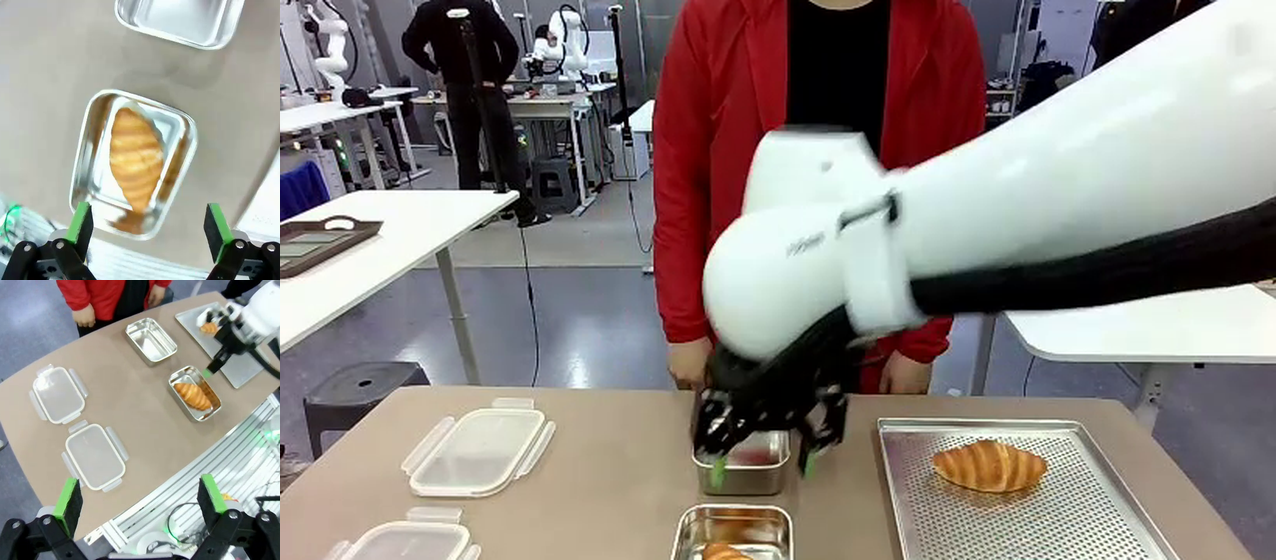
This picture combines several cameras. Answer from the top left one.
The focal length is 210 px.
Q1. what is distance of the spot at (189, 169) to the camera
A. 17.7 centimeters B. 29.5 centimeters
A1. B

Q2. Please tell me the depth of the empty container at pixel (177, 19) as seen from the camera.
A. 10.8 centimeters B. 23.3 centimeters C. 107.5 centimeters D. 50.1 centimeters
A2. B

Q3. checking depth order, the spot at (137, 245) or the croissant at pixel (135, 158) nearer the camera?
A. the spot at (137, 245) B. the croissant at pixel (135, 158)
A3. B

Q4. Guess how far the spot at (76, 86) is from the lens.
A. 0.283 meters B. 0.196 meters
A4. A

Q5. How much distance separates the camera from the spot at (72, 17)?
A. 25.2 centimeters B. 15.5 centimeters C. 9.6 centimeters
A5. A

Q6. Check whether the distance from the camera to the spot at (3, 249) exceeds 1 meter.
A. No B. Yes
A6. A

